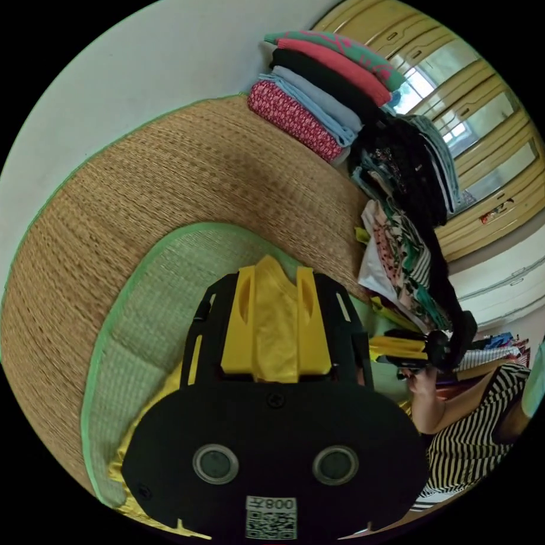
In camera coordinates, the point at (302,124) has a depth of 354 mm.
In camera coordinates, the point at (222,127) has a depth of 292 mm.
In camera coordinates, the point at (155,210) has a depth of 185 mm.
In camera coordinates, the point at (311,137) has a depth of 374 mm.
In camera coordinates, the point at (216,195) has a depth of 232 mm.
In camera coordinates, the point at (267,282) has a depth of 223 mm.
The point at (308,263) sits 268 mm from the camera.
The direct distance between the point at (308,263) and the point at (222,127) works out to 369 mm.
